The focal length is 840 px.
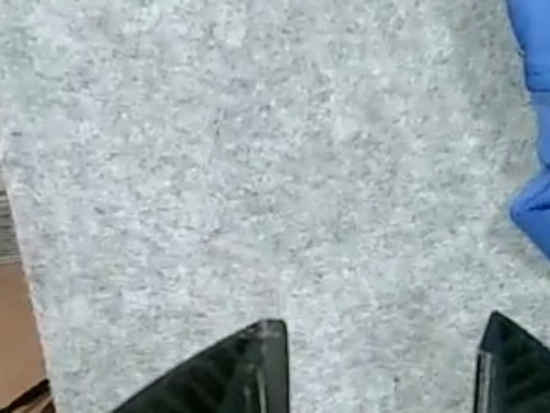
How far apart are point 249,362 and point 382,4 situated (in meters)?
0.11

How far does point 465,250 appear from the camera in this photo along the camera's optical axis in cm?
21.4

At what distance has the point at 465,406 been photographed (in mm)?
223

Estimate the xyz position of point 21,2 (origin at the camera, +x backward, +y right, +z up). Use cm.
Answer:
(-21.1, -6.2, 5.0)

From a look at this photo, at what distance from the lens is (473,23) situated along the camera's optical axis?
0.20 m

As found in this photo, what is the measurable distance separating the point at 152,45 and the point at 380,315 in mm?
90

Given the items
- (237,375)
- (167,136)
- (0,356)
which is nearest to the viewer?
(237,375)

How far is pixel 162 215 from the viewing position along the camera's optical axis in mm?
218

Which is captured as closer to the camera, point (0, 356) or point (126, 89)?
point (126, 89)

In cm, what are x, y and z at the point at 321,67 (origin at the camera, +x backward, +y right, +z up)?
(-20.8, 1.1, 3.4)

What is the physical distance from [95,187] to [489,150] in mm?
101

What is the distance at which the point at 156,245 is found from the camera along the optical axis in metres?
0.22

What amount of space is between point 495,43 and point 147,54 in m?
0.09

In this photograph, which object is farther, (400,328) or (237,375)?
(400,328)

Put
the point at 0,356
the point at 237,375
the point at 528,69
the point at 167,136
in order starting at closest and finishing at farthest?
the point at 237,375
the point at 528,69
the point at 167,136
the point at 0,356

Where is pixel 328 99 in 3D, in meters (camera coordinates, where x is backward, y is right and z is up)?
(-0.209, 0.013, 0.027)

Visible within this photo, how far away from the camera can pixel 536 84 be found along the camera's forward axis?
7.46 inches

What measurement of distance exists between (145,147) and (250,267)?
0.04m

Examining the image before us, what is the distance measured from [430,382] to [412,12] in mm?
96

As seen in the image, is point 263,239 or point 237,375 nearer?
point 237,375

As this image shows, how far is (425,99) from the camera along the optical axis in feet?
0.68

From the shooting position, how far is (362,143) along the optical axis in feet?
0.69

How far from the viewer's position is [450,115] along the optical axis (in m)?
0.21
